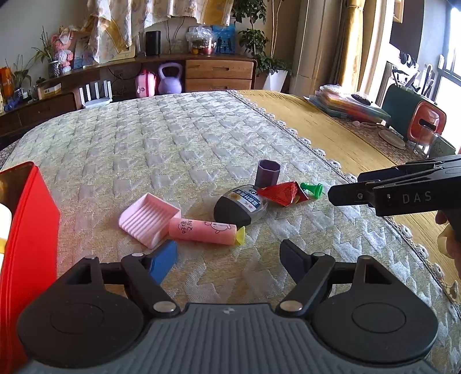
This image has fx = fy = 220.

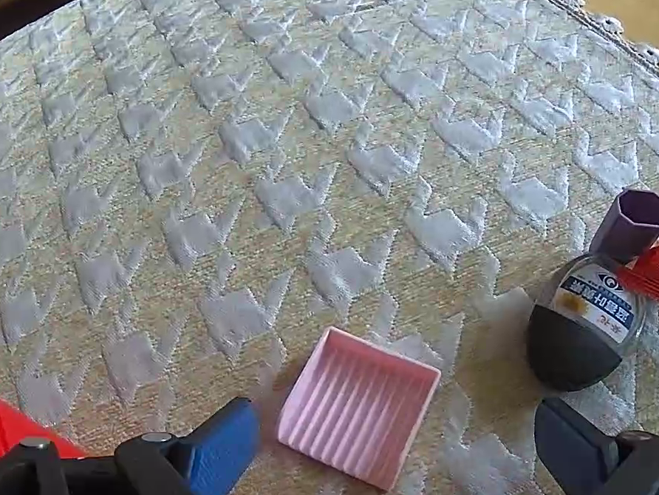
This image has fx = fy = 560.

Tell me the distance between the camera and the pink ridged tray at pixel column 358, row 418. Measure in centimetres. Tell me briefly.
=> 17.8 cm from the camera.
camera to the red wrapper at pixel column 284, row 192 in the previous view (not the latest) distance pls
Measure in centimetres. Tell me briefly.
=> Looks like 19.2 cm.
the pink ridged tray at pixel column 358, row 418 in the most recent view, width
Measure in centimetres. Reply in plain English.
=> The pink ridged tray at pixel column 358, row 418 in the most recent view: about 4.4 cm.
